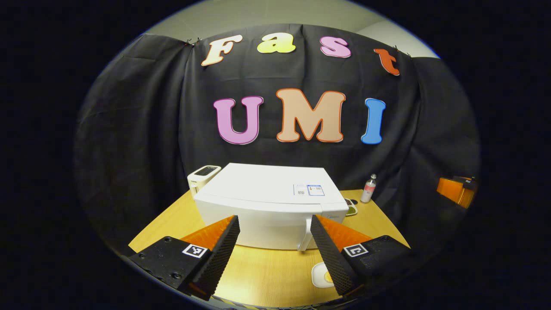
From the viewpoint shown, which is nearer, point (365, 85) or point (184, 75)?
point (365, 85)

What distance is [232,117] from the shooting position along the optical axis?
27.68 inches

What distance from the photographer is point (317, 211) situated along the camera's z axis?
0.883 ft

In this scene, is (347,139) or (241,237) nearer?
(241,237)

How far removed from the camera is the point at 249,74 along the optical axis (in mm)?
608

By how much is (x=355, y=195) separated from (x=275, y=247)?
0.564 meters

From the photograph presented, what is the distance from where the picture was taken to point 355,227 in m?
0.433

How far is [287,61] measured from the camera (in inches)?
21.61

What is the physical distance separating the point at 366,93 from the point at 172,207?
1197 millimetres

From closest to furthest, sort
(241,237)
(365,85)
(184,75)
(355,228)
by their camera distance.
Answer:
(241,237), (355,228), (365,85), (184,75)

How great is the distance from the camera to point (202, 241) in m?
0.078

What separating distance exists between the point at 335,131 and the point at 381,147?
0.300m

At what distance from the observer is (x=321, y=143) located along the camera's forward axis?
2.119 feet

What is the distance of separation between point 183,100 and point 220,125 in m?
0.375

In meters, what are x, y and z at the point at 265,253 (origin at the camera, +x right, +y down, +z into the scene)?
(-0.032, 0.347, 0.338)

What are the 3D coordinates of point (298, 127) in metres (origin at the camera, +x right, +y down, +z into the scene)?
(0.114, -0.166, 0.645)

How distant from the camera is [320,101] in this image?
0.581 metres

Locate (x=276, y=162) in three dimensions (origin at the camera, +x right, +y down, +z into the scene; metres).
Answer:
(0.006, 0.030, 0.720)

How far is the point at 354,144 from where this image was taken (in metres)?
0.615

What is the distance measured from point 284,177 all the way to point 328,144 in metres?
0.348

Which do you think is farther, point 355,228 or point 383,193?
point 383,193

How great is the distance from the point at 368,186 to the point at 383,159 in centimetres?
21.3

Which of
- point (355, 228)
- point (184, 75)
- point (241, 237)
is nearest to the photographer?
point (241, 237)
